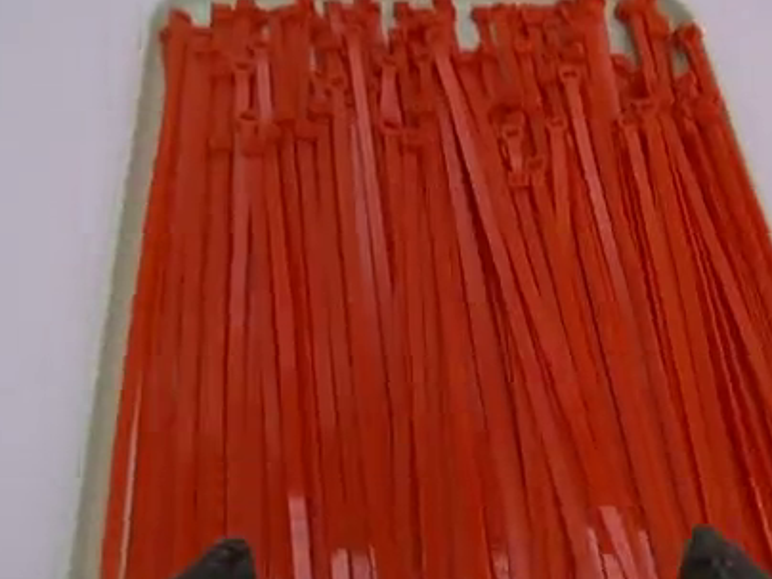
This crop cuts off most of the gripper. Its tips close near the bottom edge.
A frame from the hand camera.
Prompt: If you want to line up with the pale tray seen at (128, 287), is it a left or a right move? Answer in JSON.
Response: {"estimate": "left"}

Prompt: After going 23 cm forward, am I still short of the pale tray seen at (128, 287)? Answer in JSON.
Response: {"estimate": false}

